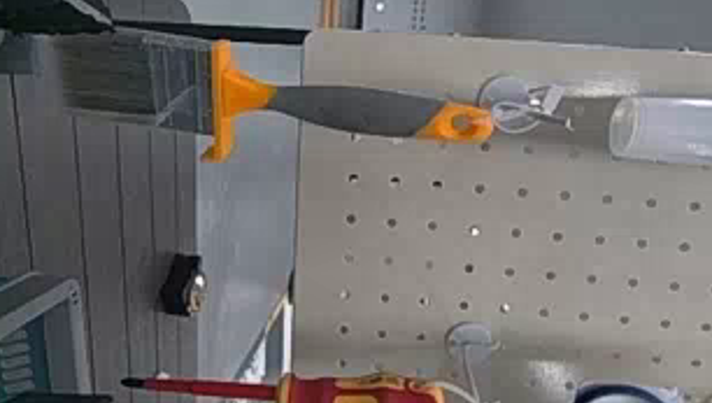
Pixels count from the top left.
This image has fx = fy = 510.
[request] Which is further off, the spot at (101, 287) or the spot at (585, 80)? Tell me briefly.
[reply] It would be the spot at (101, 287).
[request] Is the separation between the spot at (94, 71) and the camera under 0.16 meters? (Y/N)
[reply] N
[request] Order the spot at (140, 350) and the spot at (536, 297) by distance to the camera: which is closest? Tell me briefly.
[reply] Closer: the spot at (536, 297)
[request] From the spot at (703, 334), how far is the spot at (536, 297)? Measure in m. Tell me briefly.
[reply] It comes to 0.12 meters.
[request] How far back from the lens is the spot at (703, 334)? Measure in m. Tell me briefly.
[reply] It's 0.36 meters away.
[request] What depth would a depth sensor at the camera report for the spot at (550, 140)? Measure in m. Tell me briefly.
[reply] Approximately 0.34 meters.
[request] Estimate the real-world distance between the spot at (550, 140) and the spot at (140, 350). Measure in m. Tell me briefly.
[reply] Straight line: 0.63 meters.
